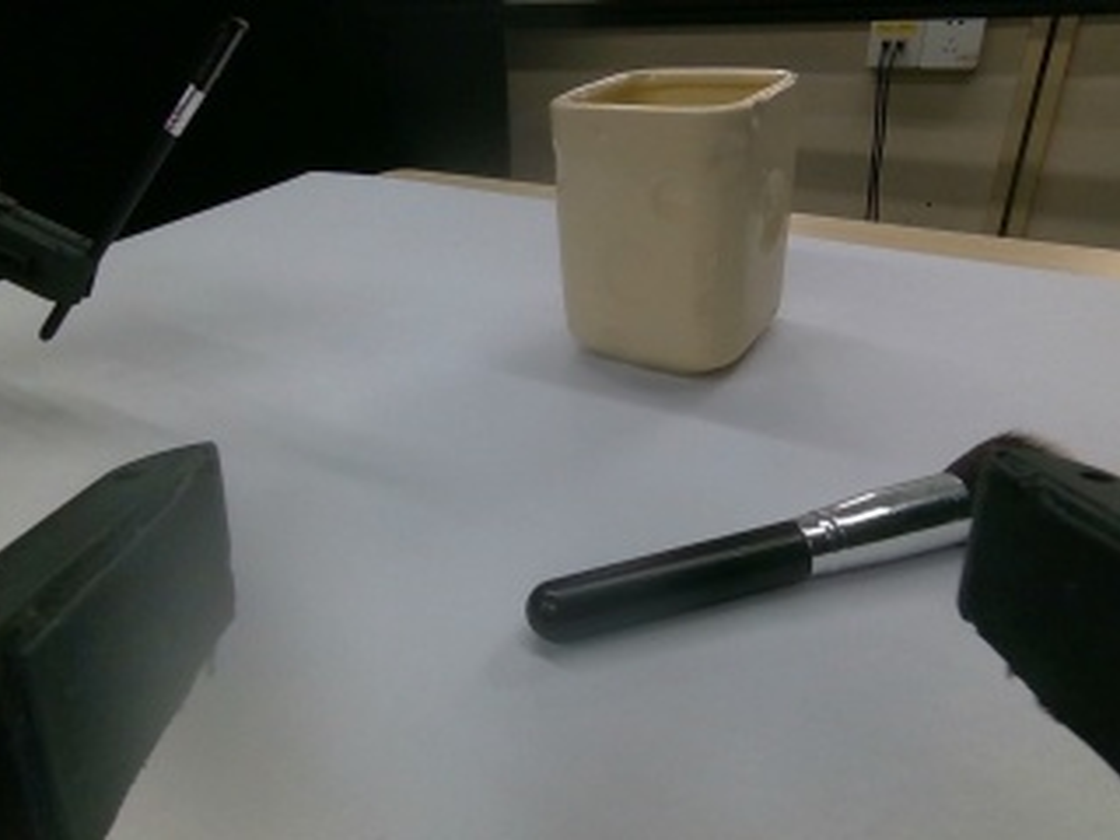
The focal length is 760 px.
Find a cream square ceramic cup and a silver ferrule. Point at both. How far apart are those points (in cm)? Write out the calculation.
Cream square ceramic cup: at (677, 138), depth ≈ 26.5 cm
Silver ferrule: at (904, 519), depth ≈ 21.5 cm
Offset across the image ≈ 13.8 cm
Depth offset = 26.5 − 21.5 = 5.0 cm
Straight-line distance = √(offset across the image² + depth offset²) = √(13.8² + 5.0²) = 14.7 cm
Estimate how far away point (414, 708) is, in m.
0.195
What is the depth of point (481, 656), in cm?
20.7
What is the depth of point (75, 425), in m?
0.338
